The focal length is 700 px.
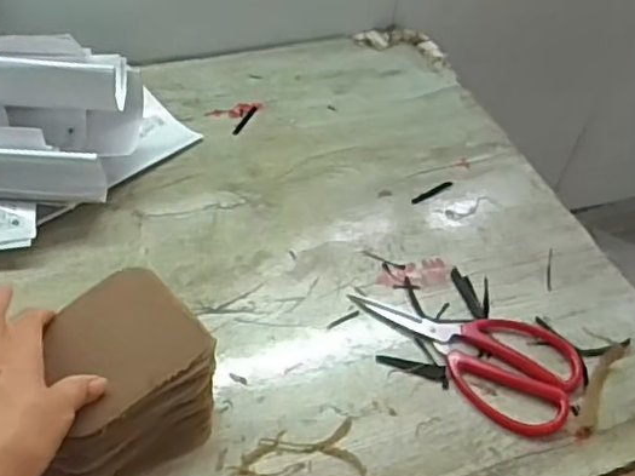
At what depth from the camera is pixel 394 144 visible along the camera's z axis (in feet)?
2.548

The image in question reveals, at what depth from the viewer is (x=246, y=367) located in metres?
0.557

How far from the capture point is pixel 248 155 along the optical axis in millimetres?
744

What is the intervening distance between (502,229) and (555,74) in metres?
0.645

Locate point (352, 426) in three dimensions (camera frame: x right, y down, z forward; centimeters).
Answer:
(2.6, 14.2, 53.2)

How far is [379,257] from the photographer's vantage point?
65.7 cm

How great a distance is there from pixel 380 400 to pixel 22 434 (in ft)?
0.911

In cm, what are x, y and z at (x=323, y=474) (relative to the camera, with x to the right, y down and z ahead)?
(0.4, 16.9, 50.3)

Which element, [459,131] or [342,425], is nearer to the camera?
[342,425]

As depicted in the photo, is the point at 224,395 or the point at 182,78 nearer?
the point at 224,395

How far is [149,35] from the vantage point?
33.62 inches

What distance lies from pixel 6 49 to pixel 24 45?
2.2cm

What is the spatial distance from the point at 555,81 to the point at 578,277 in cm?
68.8

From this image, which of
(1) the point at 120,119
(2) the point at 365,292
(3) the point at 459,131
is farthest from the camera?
(3) the point at 459,131

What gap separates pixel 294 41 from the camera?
2.955 ft

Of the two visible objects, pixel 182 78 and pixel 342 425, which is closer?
pixel 342 425

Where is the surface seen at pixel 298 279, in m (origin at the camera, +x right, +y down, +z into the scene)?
(-0.017, 0.037, 0.628)

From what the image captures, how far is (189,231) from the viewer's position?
25.94 inches

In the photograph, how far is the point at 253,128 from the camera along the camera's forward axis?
0.775 metres

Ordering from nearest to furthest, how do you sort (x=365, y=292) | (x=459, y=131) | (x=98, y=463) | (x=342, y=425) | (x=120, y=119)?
(x=98, y=463) → (x=342, y=425) → (x=365, y=292) → (x=120, y=119) → (x=459, y=131)

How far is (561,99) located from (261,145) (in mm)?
712

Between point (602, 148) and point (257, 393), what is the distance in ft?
3.259

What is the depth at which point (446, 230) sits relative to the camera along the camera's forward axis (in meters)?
0.692
